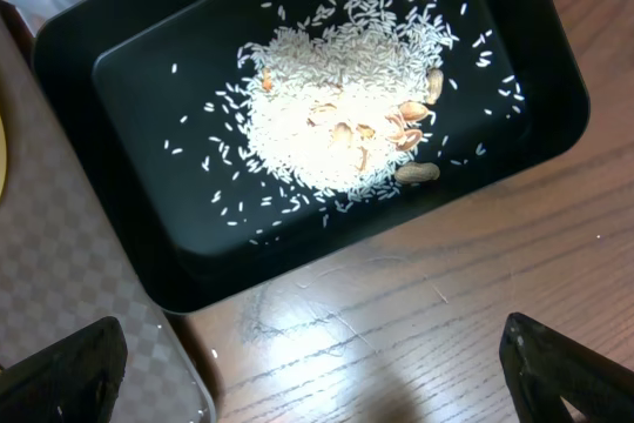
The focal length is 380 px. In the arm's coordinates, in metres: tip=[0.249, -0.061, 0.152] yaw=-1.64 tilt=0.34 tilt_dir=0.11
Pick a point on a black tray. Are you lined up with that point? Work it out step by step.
Black tray: pixel (197, 262)
Going straight down, the gripper lands at: (320, 243)
Offset right in the image ≈ -0.086 m
Offset up in the image ≈ -0.019 m
Image right, in the arm's axes = (cos(yaw), sin(yaw)) = (cos(-1.64), sin(-1.64)) = (-0.069, -0.998)
Image up, in the arm's axes = (-sin(yaw), cos(yaw)) = (0.998, -0.069)
Move = offset right * image right + offset up * image up = -0.086 * (-0.069, -0.998) + (-0.019) * (0.998, -0.069) = (-0.013, 0.087) m
New position = tip + move = (0.249, -0.061) + (-0.013, 0.087) = (0.236, 0.026) m
Distance to move = sqrt((-0.013)^2 + 0.087^2) = 0.088 m
Lined up (within 0.02 m)? 0.088 >= 0.02, so no
